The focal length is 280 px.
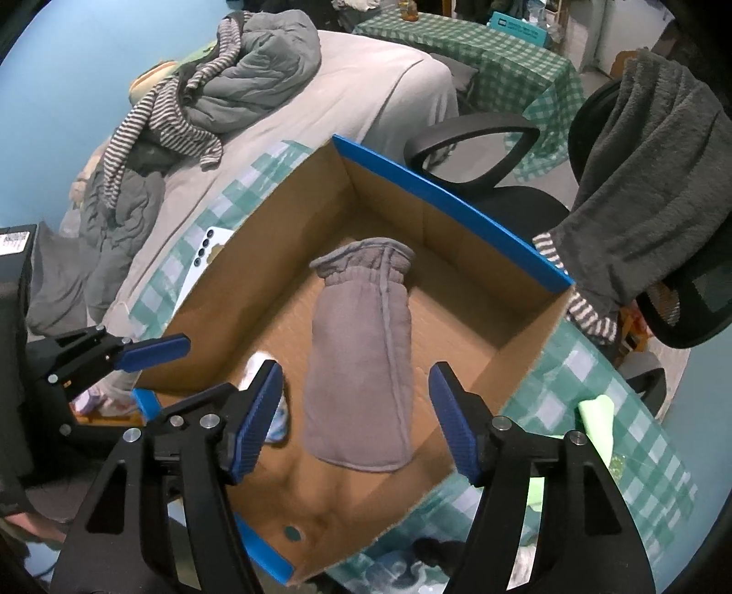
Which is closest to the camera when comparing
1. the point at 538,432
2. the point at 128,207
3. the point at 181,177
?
the point at 538,432

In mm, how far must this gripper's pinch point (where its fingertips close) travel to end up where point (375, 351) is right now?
100

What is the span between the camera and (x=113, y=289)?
0.741m

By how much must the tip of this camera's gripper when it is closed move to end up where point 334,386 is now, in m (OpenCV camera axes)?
(-0.018, 0.039, 0.098)

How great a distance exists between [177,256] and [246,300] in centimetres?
19.4

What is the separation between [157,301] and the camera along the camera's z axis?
352 mm

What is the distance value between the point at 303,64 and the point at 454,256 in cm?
95.6

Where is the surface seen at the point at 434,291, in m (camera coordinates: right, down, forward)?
(0.079, -0.004, 0.271)

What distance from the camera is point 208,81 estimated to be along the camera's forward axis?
65.5cm

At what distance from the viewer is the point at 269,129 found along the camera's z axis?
30.25 inches

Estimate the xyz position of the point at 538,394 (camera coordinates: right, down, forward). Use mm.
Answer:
(181, 97, 221)

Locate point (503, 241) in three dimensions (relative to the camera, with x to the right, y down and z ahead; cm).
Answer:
(10.0, -3.6, 16.8)

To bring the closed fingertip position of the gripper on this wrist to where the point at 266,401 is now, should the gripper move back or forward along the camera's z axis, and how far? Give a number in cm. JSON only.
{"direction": "back", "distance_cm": 3.3}

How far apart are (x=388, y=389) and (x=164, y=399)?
224 millimetres

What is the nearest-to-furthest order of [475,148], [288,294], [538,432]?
[538,432] → [288,294] → [475,148]

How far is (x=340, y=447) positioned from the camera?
0.750 ft

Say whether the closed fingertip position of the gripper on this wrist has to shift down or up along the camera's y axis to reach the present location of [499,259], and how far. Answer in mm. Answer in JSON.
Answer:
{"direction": "up", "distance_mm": 63}

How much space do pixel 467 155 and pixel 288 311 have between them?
118.9cm

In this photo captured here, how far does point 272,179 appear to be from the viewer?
0.364 m

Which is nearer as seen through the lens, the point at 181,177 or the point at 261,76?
the point at 261,76

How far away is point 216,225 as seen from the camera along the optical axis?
14.30 inches

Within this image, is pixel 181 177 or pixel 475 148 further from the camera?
pixel 475 148

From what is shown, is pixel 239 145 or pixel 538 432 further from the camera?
pixel 239 145

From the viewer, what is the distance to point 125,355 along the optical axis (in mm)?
128

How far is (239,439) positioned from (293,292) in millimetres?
241

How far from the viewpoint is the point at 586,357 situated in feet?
0.705

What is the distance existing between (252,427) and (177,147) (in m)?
1.054
